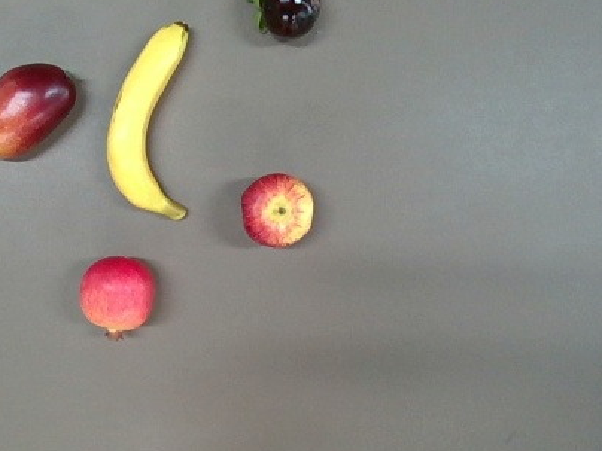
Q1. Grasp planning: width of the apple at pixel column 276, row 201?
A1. 68 millimeters

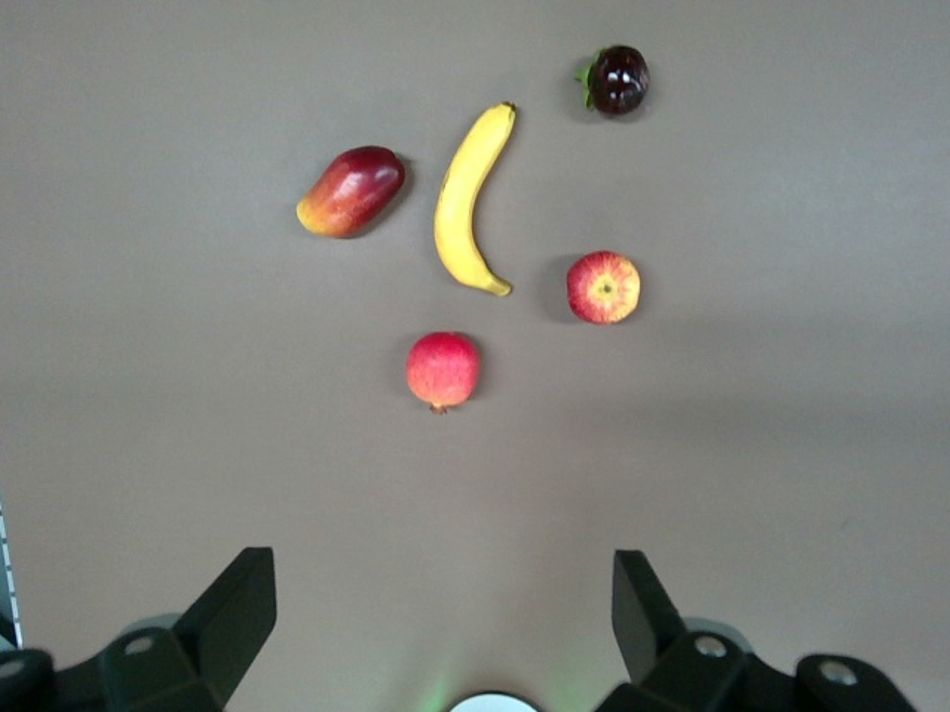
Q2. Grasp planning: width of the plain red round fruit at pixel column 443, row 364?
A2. 73 millimeters

